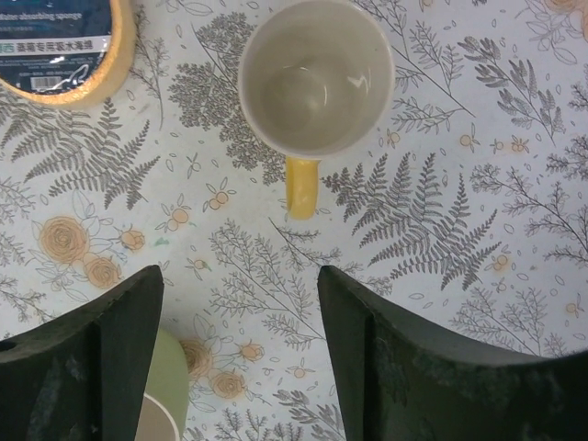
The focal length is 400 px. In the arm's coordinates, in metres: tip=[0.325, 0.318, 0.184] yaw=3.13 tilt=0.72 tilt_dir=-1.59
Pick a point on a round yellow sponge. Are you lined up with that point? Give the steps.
Round yellow sponge: at (46, 47)
Going straight down, the gripper lands at: (242, 214)
Gap right in the picture: about -0.126 m
Gap up in the picture: about 0.117 m
Picture right, in the arm's axes = (cos(yaw), sin(yaw)) = (cos(3.13), sin(3.13)) = (-1.000, 0.012)
Picture up, in the arm's axes = (-sin(yaw), cos(yaw)) = (-0.012, -1.000)
Move = gap right * picture right + gap up * picture up = -0.126 * (-1.000, 0.012) + 0.117 * (-0.012, -1.000) = (0.125, -0.119) m
Goal = tip + move = (0.325, 0.318) + (0.125, -0.119) = (0.450, 0.199) m
Distance to move = sqrt(0.125^2 + (-0.119)^2) = 0.173 m
Lined up (within 0.02 m)? 0.173 >= 0.02, so no
